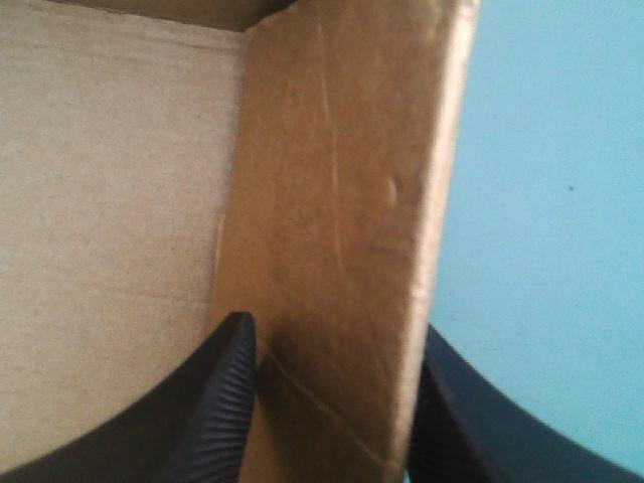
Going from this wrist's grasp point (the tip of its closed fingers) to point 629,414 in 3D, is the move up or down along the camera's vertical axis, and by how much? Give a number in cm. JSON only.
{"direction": "down", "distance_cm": 4.1}

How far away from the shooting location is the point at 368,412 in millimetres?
96

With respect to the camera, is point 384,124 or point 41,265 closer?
point 384,124

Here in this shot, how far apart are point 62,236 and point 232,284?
61 mm

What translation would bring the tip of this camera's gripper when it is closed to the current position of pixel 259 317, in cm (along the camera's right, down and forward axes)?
(-1.9, -0.4, 2.0)

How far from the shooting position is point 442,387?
3.39 inches

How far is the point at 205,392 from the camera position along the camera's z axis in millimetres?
82

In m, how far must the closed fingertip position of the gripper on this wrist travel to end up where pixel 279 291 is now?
0.020

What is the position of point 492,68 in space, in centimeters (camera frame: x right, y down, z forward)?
(6.0, -5.2, 17.6)

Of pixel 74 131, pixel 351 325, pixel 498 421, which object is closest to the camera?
pixel 498 421

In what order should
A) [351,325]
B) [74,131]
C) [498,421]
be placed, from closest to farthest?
1. [498,421]
2. [351,325]
3. [74,131]

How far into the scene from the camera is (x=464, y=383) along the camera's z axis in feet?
0.286

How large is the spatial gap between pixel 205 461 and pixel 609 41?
0.607ft

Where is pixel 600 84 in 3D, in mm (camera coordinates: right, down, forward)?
(99, -48, 178)

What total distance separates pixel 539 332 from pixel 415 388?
11.2 centimetres

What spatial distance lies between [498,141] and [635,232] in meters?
0.061

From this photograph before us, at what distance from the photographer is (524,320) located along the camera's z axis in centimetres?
18.2

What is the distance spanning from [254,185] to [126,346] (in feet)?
0.246

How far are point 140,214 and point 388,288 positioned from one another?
110 millimetres

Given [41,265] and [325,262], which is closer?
[325,262]

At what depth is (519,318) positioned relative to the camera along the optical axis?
18.2cm

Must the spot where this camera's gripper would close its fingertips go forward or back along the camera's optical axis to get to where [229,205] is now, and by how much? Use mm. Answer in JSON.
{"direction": "forward", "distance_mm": 47}

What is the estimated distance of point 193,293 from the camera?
174 millimetres

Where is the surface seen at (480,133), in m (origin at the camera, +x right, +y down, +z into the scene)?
(0.057, -0.030, 0.177)

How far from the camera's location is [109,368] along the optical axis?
0.569 feet

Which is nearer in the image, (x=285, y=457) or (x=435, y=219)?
(x=435, y=219)

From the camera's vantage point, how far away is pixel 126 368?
17.4 centimetres
